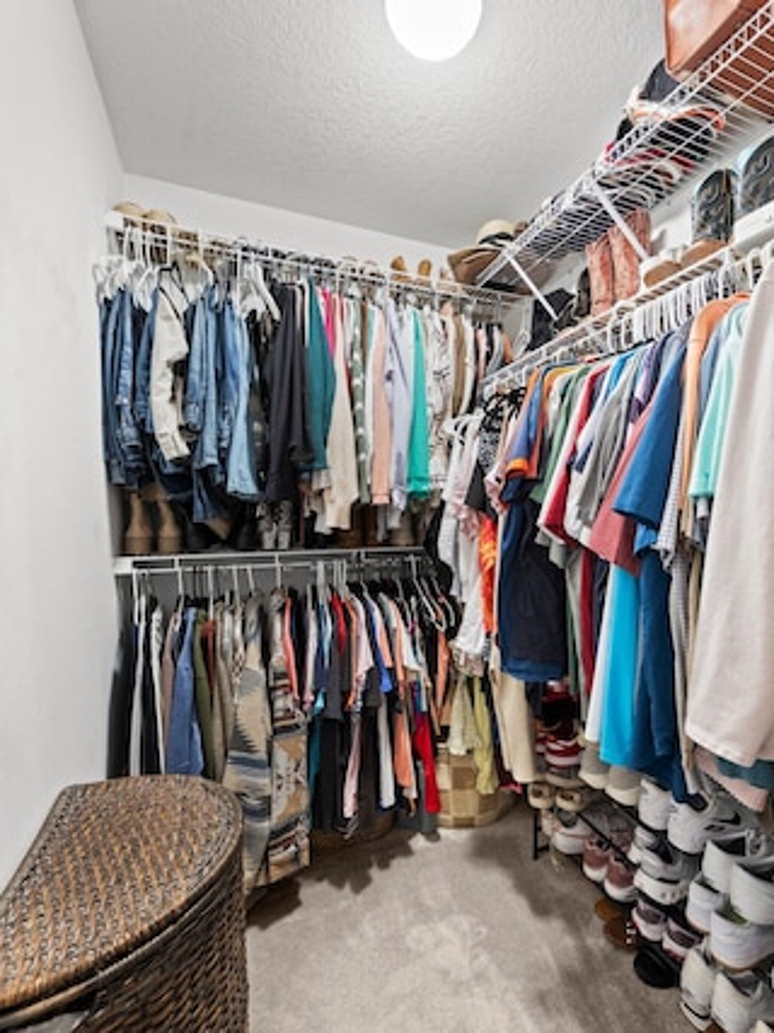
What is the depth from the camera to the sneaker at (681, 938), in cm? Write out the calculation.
Edge pixels: (666, 916), (696, 948)
Actual span across the view ≈ 10.7 cm
Apparent span = sqrt((696 - 666)^2 + (948 - 916)^2) = 44 px
Focal length ≈ 500 px
Depth = focal length * actual span / apparent span = 500 * 10.7 / 44 = 121.6 cm
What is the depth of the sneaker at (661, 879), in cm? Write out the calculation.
Edge pixels: (638, 857), (692, 880)
Actual span across the view ≈ 14.7 cm
Apparent span = sqrt((692 - 638)^2 + (880 - 857)^2) = 59 px
Depth = focal length * actual span / apparent span = 500 * 14.7 / 59 = 124.6 cm
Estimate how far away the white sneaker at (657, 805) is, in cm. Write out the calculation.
Edge pixels: (654, 782), (654, 831)
Actual span across the view ≈ 12.4 cm
Apparent span = 831 - 782 = 49 px
Depth = focal length * actual span / apparent span = 500 * 12.4 / 49 = 126.5 cm
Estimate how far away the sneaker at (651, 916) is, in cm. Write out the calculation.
Edge pixels: (645, 897), (645, 940)
Actual span across the view ≈ 11.2 cm
Apparent span = 940 - 897 = 43 px
Depth = focal length * actual span / apparent span = 500 * 11.2 / 43 = 130.2 cm
